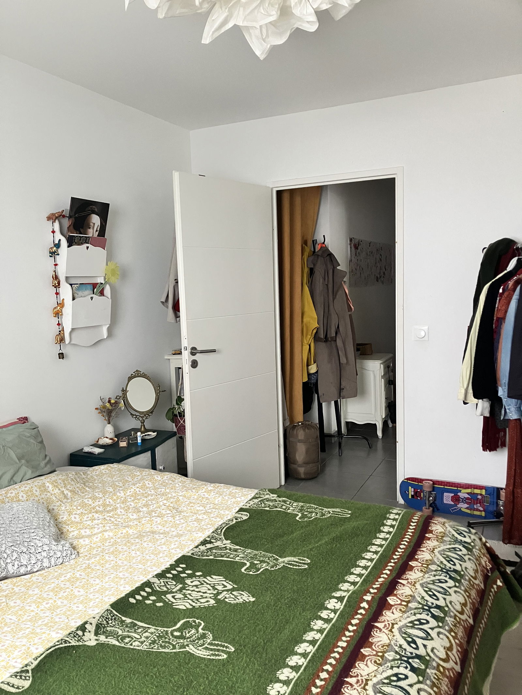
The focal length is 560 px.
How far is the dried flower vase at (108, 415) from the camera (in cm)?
314.4
